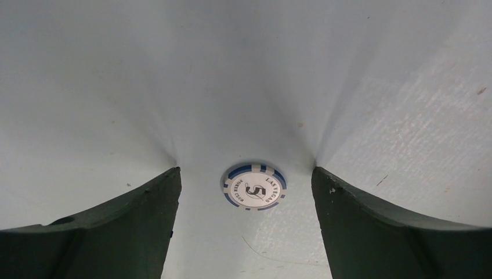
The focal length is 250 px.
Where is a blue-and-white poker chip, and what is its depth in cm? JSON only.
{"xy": [255, 185], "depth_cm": 15.6}
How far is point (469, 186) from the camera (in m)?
0.156
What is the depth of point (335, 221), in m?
0.107
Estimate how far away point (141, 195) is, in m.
0.098
